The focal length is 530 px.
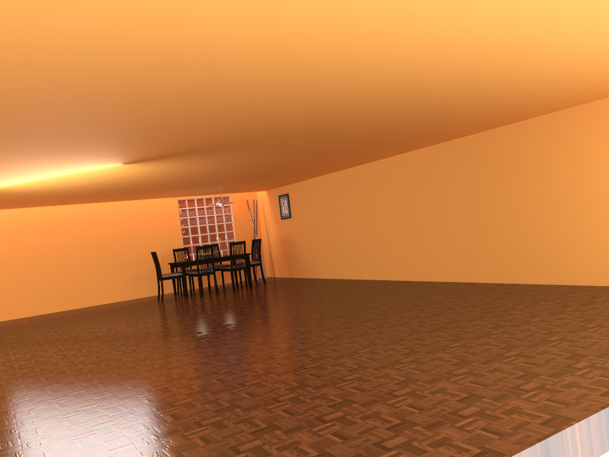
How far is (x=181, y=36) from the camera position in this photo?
2.20m

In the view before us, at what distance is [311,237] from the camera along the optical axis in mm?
9170

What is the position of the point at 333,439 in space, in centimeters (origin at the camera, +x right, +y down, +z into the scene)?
(12, 85, 213)

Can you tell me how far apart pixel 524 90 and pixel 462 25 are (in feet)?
5.99

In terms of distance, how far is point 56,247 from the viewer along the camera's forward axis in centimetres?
876

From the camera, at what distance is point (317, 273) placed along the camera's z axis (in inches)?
359

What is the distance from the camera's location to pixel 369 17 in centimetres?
223

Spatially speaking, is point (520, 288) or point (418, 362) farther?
point (520, 288)

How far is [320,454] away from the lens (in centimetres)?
201

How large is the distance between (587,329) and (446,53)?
1.99 meters

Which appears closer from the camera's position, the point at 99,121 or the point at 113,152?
the point at 99,121

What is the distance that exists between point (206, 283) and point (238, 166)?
427 cm

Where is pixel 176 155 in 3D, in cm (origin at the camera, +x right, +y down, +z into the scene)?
(-122, -70, 505)

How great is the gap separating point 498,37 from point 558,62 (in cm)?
87

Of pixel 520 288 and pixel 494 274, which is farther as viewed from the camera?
pixel 494 274

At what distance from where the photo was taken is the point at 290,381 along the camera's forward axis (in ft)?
9.97

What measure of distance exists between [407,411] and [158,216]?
26.4 feet

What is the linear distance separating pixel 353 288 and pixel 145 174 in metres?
3.03

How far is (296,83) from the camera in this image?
309 centimetres

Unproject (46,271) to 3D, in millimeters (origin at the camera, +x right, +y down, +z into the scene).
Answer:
(-4229, 707, 8652)

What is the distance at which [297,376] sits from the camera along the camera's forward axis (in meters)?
3.12

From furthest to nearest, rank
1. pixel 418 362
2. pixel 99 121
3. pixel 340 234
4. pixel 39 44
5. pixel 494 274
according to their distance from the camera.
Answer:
pixel 340 234, pixel 494 274, pixel 99 121, pixel 418 362, pixel 39 44

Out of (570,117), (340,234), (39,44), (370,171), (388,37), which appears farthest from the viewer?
(340,234)
